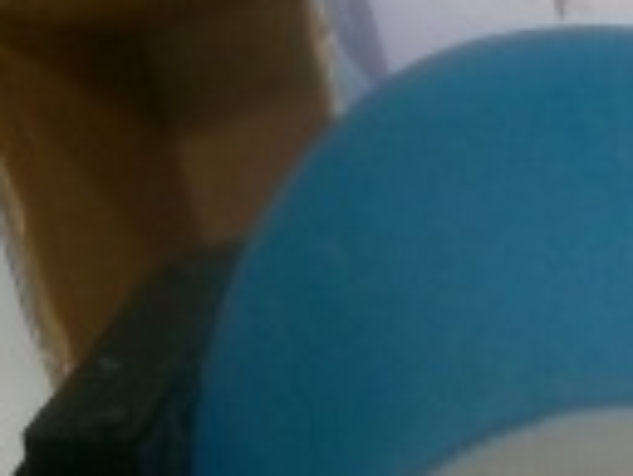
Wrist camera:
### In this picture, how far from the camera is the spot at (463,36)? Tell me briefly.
From the lens, the spot at (463,36) is about 42.0 cm away.

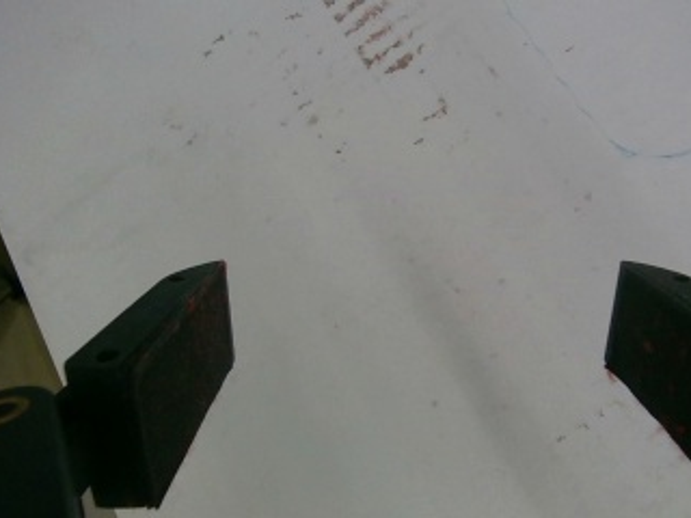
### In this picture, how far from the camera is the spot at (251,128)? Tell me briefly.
From the lens, the spot at (251,128) is about 27.5 cm away.

